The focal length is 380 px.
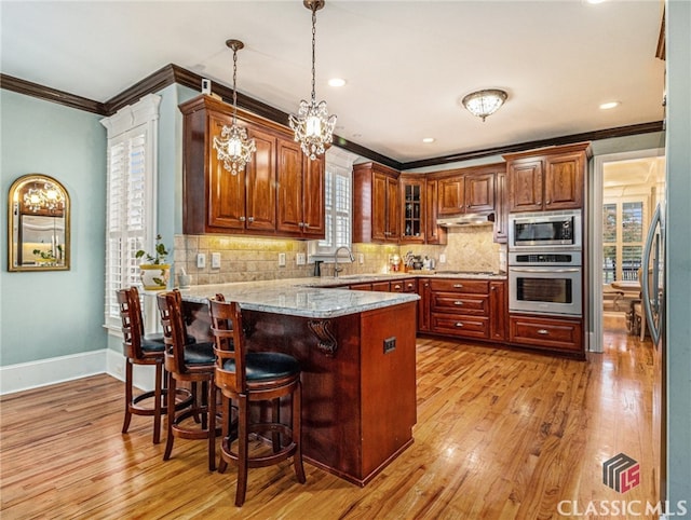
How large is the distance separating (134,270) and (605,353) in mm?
5426

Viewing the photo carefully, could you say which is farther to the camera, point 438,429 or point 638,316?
point 638,316

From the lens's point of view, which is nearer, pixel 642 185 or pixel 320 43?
pixel 320 43

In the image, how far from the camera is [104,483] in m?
2.01

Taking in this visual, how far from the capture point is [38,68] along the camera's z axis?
3.20 meters

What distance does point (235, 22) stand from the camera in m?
2.57

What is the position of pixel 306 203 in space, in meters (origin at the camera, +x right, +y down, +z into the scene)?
(-0.42, -0.61, 4.11)

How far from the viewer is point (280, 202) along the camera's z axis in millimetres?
3828

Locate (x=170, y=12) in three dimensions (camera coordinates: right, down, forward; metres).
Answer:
(-1.13, -1.60, 2.47)

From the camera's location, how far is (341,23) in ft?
8.45

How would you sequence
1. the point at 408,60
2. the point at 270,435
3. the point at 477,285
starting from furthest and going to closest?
the point at 477,285 → the point at 408,60 → the point at 270,435

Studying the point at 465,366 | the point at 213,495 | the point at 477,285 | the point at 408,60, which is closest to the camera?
the point at 213,495

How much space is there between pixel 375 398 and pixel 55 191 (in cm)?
358

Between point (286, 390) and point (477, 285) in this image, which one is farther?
point (477, 285)

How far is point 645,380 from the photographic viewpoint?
3.66 meters

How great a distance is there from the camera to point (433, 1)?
2.37 meters

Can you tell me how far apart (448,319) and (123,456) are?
4.13 meters

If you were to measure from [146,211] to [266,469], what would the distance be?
2.43 m

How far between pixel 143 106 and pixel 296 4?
1.88 m

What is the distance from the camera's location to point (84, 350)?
383cm

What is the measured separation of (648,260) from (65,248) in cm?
455

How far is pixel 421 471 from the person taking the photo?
6.93 ft

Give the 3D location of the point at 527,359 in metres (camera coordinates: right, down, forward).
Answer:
(2.12, 1.17, 4.46)
